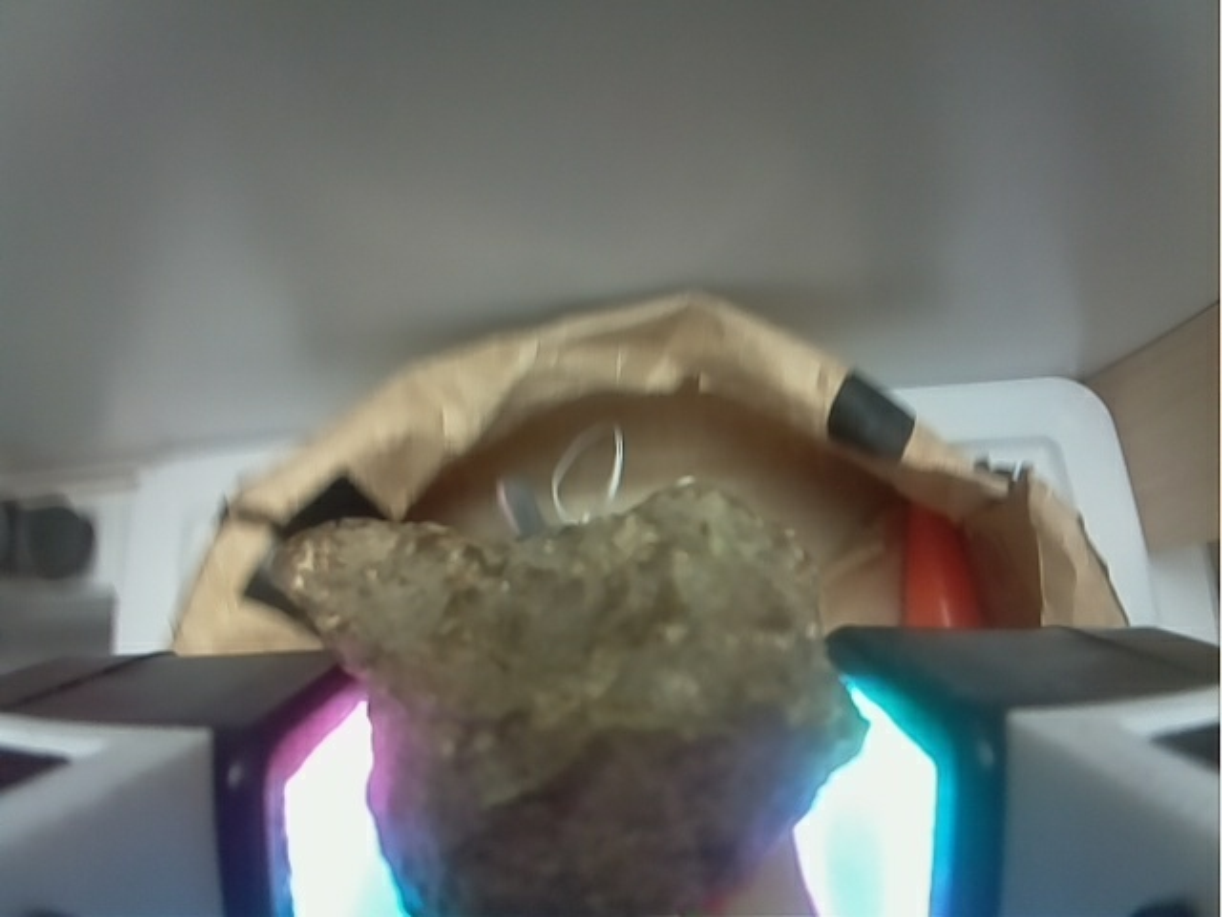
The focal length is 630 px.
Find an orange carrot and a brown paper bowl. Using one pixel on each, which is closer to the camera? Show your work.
Orange carrot: at (938, 562), depth ≈ 21.8 cm
Brown paper bowl: at (478, 394), depth ≈ 15.8 cm
Comparison: 15.8 < 21.8
Answer: brown paper bowl
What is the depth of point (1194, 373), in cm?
20.2
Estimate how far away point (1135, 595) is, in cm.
22.9
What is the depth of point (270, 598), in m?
0.14
